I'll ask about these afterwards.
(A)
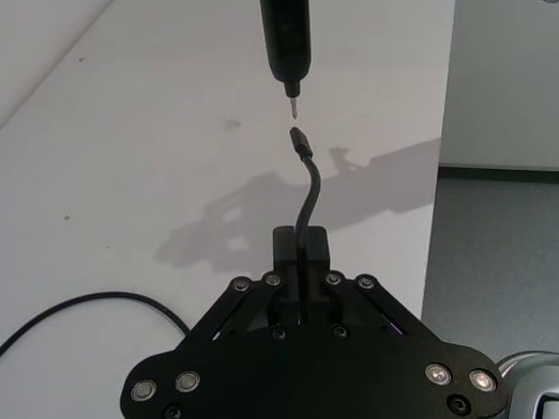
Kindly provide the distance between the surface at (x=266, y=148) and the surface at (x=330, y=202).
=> Approximately 9.3 cm
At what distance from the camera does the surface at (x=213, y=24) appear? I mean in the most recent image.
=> Approximately 55.5 cm
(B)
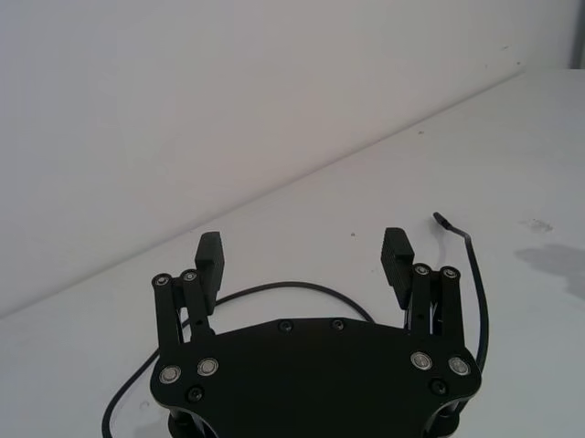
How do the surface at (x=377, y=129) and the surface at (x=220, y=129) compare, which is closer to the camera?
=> The surface at (x=220, y=129)
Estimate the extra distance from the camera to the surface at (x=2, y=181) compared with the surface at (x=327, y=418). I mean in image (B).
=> Approximately 30.9 cm
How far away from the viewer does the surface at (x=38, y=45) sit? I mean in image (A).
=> Approximately 54.7 cm
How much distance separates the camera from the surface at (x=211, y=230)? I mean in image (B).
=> Approximately 49.7 cm
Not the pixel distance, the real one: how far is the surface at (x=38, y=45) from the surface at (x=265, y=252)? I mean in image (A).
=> Approximately 43.6 cm
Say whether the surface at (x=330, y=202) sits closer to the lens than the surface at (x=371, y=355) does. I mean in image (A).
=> Nope
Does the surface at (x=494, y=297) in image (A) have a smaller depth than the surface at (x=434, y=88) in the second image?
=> Nope
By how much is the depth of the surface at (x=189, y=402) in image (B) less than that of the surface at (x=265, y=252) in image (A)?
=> 25.6 cm
